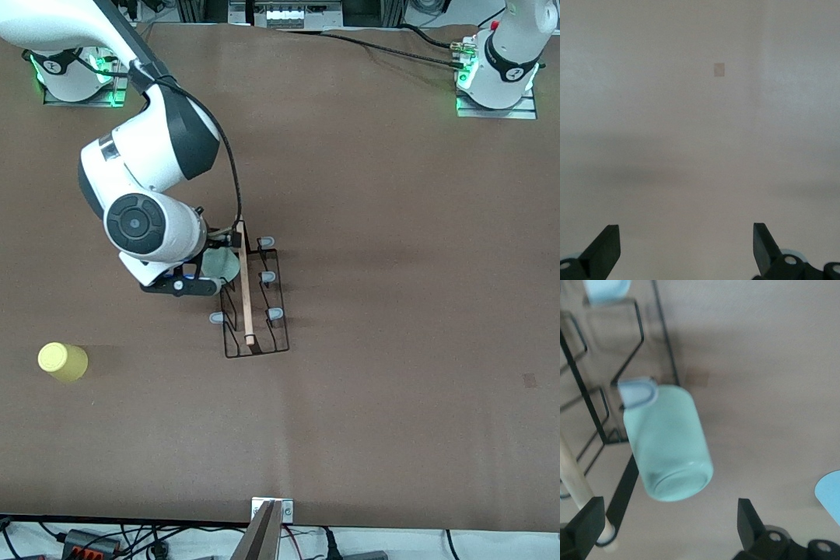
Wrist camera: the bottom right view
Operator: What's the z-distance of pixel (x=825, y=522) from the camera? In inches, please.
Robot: 16.6 in.
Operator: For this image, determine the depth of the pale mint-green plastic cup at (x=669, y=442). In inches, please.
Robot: 8.0 in.
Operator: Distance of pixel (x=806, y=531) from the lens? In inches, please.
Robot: 17.1 in.
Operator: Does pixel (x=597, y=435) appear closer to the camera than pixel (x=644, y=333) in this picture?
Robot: No.
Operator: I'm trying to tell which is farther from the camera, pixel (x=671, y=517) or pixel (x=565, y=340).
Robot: Pixel (x=671, y=517).
